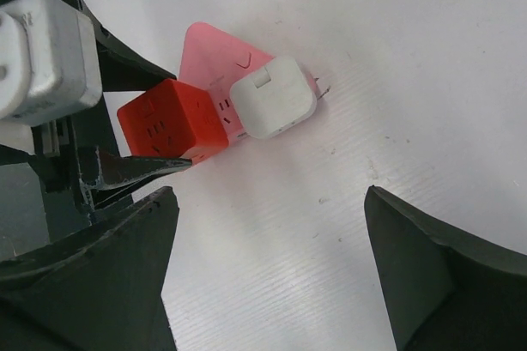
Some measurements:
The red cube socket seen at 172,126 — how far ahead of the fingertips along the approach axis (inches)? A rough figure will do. About 4 inches
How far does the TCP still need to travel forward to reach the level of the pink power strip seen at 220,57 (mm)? About 194 millimeters
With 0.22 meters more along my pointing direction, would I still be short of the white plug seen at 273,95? No
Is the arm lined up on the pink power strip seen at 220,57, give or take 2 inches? No
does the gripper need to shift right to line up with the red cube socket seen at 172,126 No
